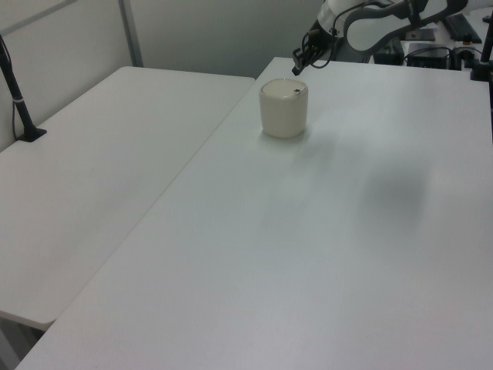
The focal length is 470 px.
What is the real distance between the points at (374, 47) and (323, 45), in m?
0.195
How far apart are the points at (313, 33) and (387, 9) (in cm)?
24.1
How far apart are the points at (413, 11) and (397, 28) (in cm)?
4.4
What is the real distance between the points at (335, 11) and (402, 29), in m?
0.194
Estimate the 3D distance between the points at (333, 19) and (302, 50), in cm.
12.0
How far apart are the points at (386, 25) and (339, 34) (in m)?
0.182
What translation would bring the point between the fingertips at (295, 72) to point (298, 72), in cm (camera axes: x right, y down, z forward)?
0.7, 0.6, -1.5
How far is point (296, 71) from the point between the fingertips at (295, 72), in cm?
2.2
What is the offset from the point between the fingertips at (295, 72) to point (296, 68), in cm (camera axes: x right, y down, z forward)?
0.0, -0.2, -2.5
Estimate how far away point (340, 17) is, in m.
1.102
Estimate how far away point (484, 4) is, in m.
0.912
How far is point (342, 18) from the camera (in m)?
1.099
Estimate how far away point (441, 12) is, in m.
0.917
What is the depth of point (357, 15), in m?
0.998
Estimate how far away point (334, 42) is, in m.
1.176
